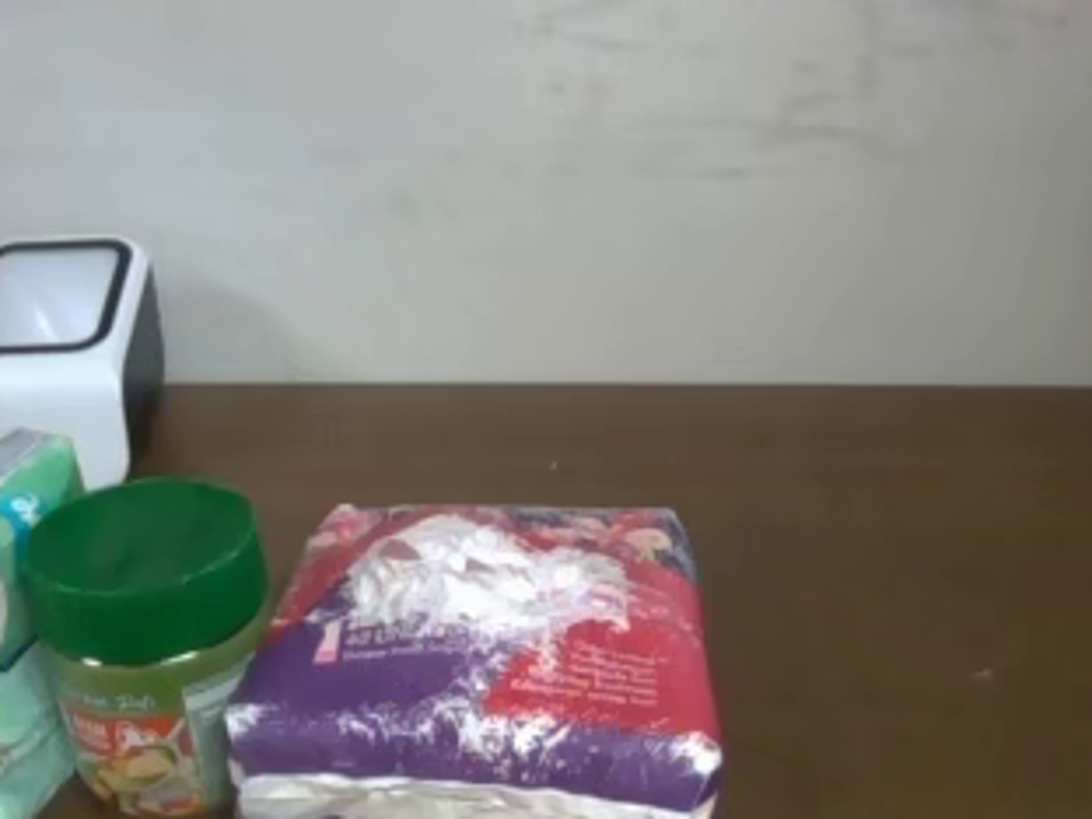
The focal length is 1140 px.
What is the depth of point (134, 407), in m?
0.53
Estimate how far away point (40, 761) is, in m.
0.34
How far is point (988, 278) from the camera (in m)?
0.59
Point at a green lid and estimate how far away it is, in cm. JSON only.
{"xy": [145, 558], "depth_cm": 31.4}
